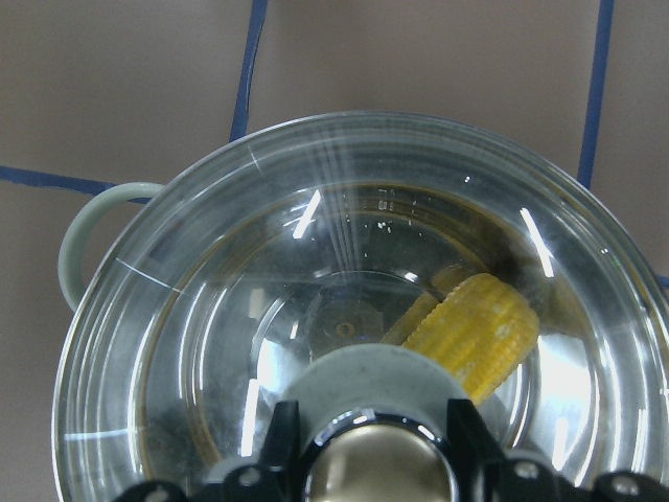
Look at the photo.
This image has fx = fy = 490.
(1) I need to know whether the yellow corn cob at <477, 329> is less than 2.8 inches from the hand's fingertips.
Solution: nope
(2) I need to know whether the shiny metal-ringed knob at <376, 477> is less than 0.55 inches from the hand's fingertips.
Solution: nope
